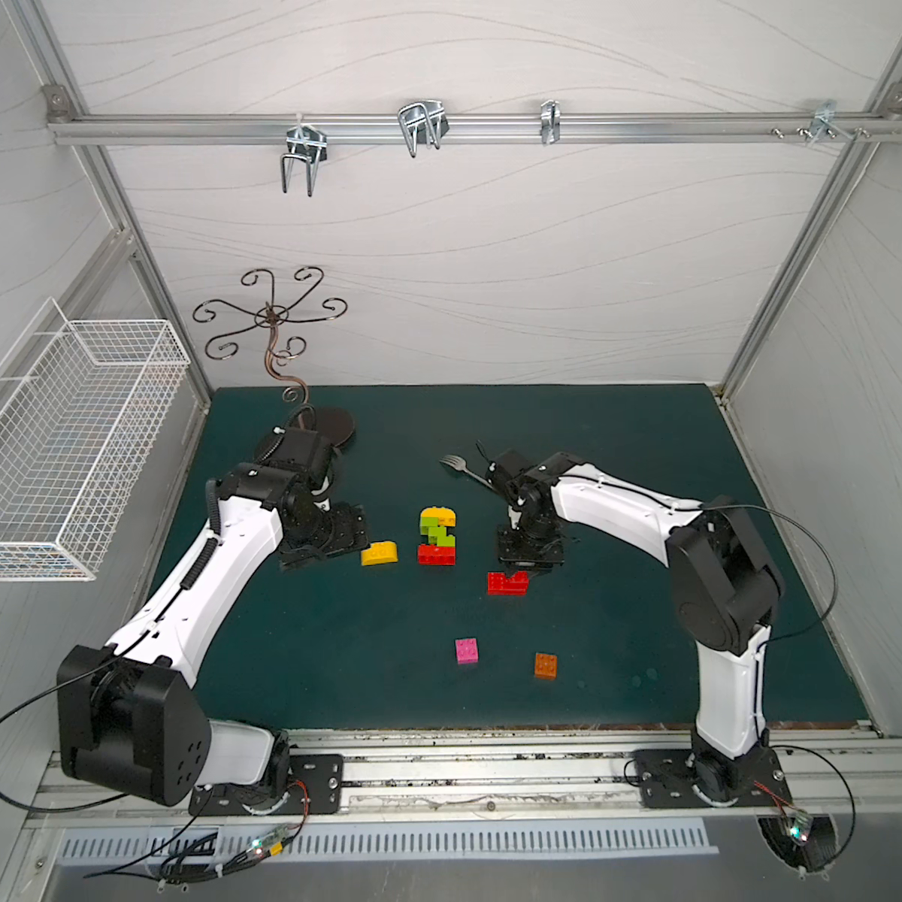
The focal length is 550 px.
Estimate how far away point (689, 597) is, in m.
0.529
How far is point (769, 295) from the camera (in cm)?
108.0
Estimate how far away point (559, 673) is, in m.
0.832
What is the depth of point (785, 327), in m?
1.096
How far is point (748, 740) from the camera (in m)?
0.627
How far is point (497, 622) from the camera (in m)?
0.910
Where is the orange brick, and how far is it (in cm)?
(546, 664), 84.1 cm
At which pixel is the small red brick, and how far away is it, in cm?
(430, 555), 95.9 cm
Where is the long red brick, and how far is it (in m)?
(501, 584), 0.922 m
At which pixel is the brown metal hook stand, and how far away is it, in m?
(335, 427), 1.139 m
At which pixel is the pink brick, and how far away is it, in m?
(467, 650), 0.857 m
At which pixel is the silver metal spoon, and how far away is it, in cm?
(457, 463), 110.2 cm
